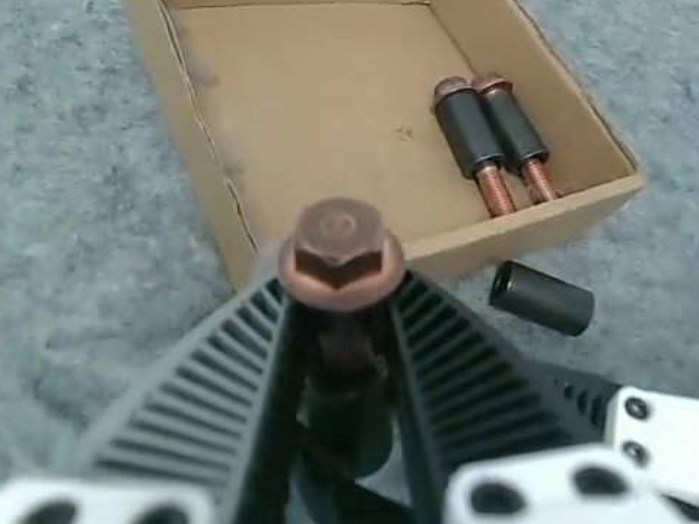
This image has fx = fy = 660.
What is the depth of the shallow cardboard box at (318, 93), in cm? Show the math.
Actual size ≈ 16.5 cm
Endpoints: (160, 99), (578, 85)
Size in the image = √((578 - 160)² + (99 - 85)²) = 418 px
Depth = focal length · actual size / size in the image = 660 · 16.5 / 418 = 26.1 cm
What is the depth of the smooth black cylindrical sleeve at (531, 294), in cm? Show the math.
Actual size ≈ 3.6 cm
Endpoints: (493, 280), (591, 318)
Size in the image = √((591 - 493)² + (318 - 280)²) = 105 px
Depth = focal length · actual size / size in the image = 660 · 3.6 / 105 = 22.6 cm
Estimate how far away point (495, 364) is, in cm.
9.2
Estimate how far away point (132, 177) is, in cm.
22.0
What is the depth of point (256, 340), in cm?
9.9
